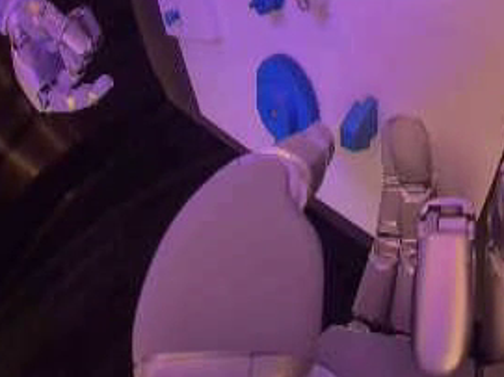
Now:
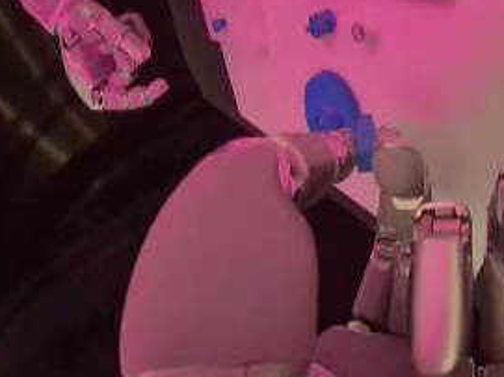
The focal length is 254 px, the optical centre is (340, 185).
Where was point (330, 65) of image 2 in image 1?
[280, 47]
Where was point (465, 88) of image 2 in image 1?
[430, 52]
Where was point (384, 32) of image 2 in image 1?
out of view
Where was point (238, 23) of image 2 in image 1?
[191, 13]
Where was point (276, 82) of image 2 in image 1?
[230, 74]
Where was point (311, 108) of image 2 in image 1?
[263, 98]
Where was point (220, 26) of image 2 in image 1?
[173, 19]
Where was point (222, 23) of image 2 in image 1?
[175, 15]
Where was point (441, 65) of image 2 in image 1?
[400, 28]
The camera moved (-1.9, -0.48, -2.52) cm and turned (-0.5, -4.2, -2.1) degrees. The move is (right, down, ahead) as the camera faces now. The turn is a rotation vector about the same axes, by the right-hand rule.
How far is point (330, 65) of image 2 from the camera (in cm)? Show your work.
Match in image 1: (280, 47)
Lens distortion: too large to triangulate
Depth ~ 19.0 cm
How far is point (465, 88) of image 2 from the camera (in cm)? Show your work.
Match in image 1: (430, 52)
Lens distortion: too large to triangulate
Depth ~ 12.8 cm
